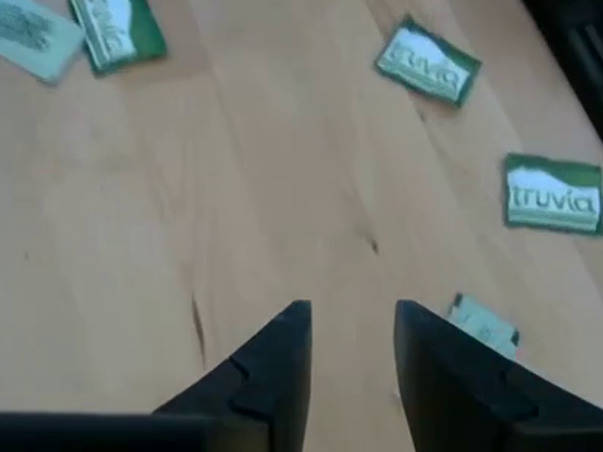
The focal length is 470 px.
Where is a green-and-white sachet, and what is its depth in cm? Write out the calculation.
Location: (555, 201)
Opposite edges: (504, 189), (602, 200)
Apparent size = sqrt((602 - 504)^2 + (200 - 189)^2) = 99 px
Physical size ≈ 5.2 cm
Distance from the camera = focal length * physical size / apparent size = 470 * 5.2 / 99 = 24.7 cm
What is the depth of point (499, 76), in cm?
26.0
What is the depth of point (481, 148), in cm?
24.6
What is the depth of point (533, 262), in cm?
23.1
